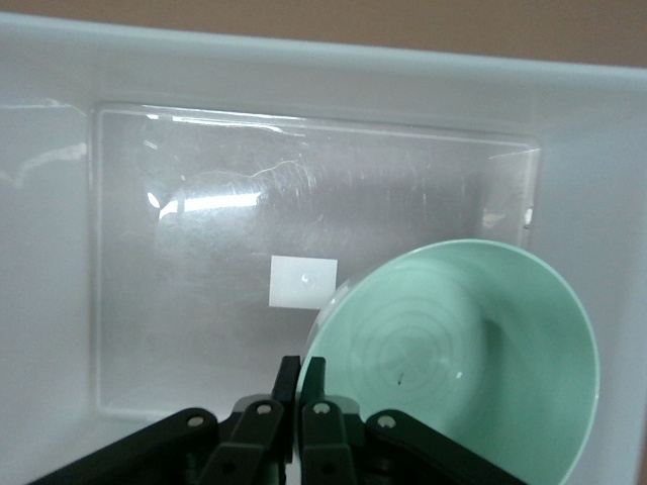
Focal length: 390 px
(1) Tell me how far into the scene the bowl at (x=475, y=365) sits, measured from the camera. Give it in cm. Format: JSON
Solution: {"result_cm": 19.3}
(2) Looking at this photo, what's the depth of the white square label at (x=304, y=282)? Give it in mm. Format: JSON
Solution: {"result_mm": 270}
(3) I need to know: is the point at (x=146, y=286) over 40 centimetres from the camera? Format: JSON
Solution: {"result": false}
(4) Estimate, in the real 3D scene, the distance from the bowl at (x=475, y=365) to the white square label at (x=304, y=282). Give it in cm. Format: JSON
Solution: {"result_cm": 12.2}
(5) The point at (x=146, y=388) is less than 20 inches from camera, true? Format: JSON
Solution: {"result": true}
